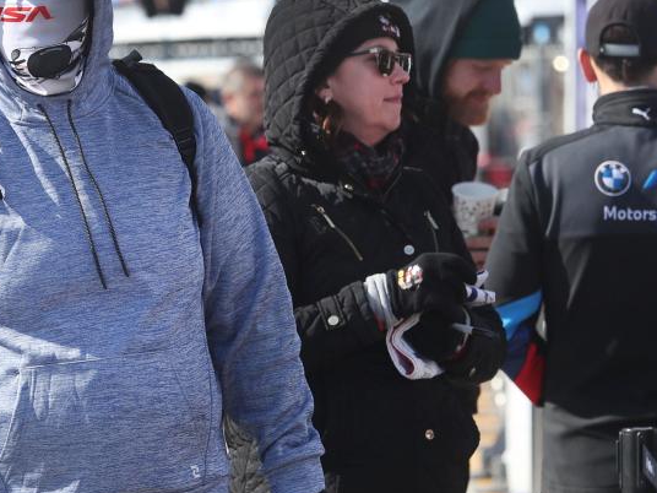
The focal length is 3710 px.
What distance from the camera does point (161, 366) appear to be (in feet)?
20.2

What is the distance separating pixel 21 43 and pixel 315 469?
94cm

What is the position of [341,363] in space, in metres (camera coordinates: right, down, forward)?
(0.03, 0.24, 7.69)

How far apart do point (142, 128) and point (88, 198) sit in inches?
11.4

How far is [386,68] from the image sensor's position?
785 cm

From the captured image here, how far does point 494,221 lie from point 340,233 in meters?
1.56

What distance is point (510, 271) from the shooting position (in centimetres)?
881

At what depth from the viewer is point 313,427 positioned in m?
6.98

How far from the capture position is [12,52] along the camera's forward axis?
20.6 ft

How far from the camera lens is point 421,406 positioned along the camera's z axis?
776cm

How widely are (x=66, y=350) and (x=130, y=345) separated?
0.39 ft

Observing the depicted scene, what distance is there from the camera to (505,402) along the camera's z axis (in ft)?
61.3

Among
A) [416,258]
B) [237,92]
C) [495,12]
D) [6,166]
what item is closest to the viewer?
[6,166]

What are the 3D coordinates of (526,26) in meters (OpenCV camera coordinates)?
(1.76, -1.95, 33.00)

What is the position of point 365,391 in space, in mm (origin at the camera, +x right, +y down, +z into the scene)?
(77, 301, 7685)

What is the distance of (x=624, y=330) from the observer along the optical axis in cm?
868

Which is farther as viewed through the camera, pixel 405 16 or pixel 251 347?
pixel 405 16

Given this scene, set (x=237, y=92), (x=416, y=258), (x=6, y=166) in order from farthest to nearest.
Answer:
1. (x=237, y=92)
2. (x=416, y=258)
3. (x=6, y=166)

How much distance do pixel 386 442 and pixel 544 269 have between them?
134cm

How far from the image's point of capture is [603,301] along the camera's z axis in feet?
28.6

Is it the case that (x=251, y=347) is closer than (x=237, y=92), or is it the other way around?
(x=251, y=347)

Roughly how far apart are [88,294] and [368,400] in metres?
1.69

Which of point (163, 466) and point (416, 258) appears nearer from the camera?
point (163, 466)
